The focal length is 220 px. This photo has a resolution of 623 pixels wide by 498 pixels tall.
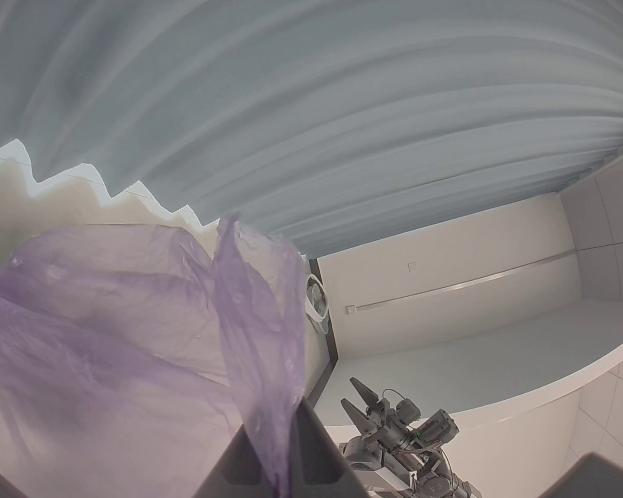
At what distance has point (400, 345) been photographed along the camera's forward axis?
6.568 feet

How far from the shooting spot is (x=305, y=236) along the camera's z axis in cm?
136.5

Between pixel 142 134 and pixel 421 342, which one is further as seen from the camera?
pixel 421 342

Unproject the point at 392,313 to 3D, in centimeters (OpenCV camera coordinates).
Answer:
(77.0, 58.7, 201.4)

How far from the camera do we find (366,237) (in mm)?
1691

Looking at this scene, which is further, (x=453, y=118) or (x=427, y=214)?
(x=427, y=214)

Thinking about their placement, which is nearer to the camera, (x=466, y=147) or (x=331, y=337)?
(x=466, y=147)

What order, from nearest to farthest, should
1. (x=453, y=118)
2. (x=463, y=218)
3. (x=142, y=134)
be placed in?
(x=142, y=134) < (x=453, y=118) < (x=463, y=218)

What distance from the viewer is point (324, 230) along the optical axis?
130.8cm

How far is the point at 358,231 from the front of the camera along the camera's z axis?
1.497m

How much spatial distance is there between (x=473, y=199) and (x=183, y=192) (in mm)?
1596

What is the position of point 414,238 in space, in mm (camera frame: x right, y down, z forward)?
(916, -107, 1960)

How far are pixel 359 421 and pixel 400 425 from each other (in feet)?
0.278

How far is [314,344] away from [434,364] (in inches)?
40.84

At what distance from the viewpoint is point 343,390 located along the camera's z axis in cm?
142.9

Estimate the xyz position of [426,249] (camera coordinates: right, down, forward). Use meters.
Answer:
(1.029, -0.012, 1.943)

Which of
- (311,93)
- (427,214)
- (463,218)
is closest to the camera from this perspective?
(311,93)

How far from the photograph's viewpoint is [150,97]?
32.2 centimetres

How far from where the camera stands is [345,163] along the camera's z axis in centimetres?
69.6

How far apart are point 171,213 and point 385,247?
69.70 inches

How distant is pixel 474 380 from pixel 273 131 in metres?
1.876

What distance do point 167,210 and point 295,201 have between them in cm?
48.7

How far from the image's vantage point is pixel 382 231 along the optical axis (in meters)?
1.618
